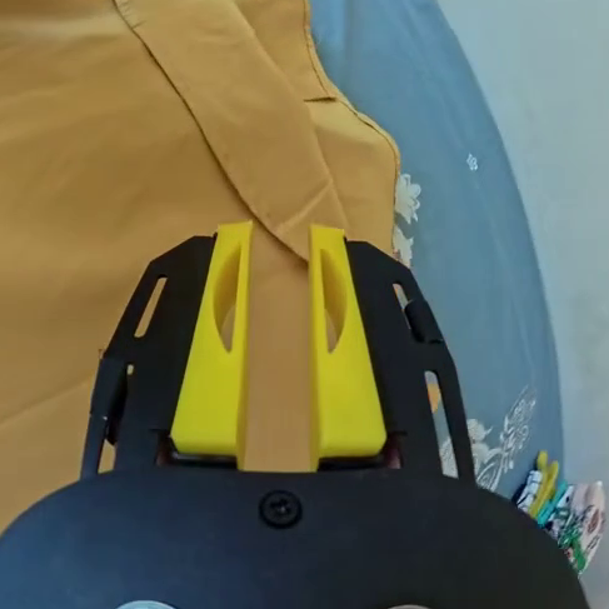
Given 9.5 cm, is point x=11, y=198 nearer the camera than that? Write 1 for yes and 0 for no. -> 0
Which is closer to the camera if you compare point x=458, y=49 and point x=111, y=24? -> point x=111, y=24
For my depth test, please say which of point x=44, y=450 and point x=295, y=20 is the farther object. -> point x=295, y=20
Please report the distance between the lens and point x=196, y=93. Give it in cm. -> 21
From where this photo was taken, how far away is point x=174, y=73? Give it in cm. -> 20
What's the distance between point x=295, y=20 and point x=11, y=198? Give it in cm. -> 28
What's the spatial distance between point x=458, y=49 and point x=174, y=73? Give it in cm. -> 49
